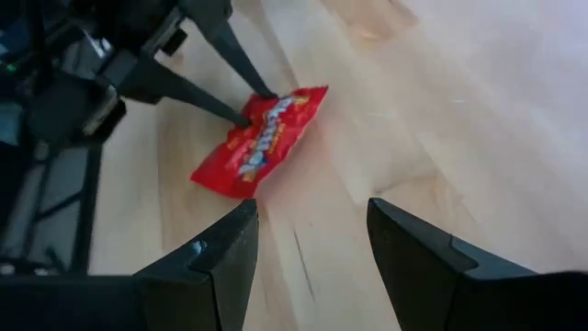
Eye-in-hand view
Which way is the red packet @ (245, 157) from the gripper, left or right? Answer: Left.
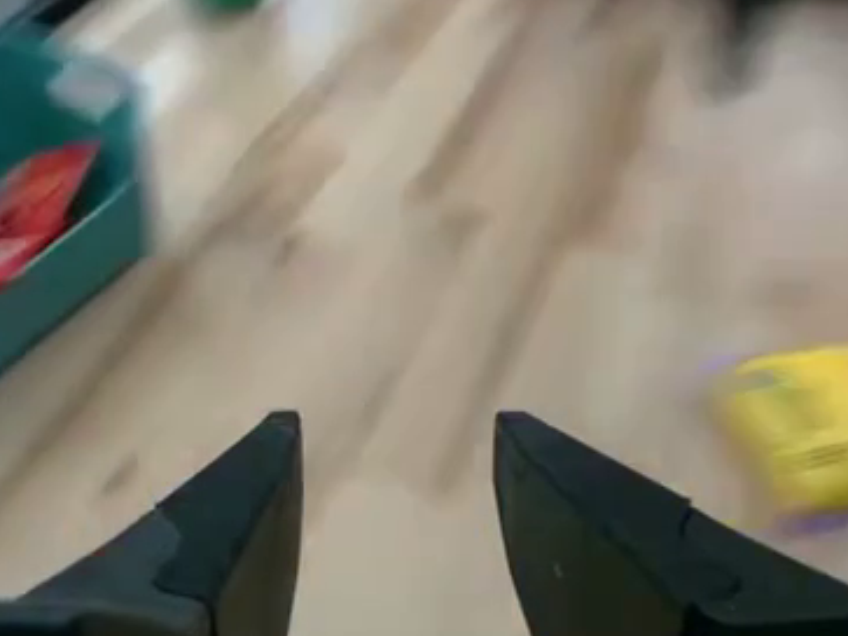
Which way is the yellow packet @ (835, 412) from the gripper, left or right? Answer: Right.
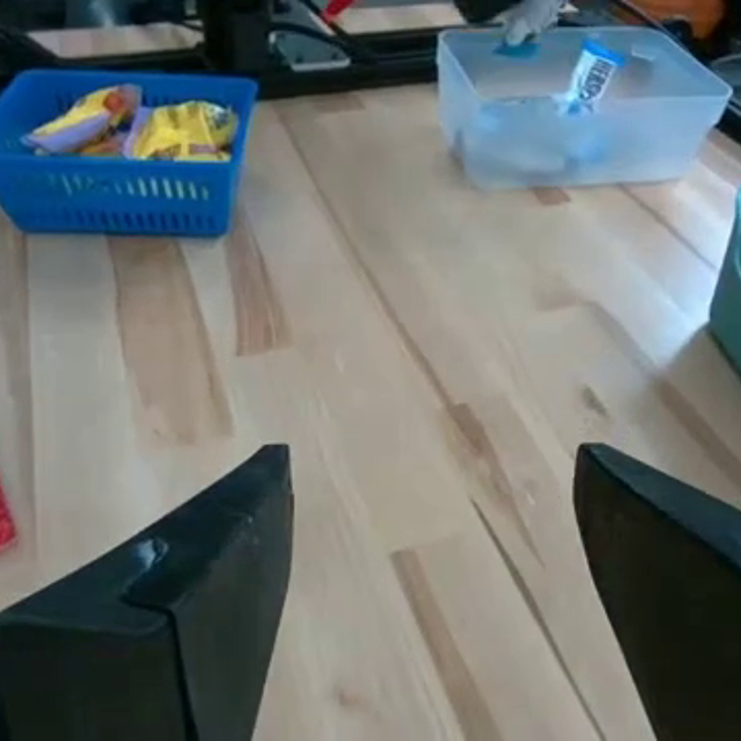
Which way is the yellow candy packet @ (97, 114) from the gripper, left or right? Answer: Left.
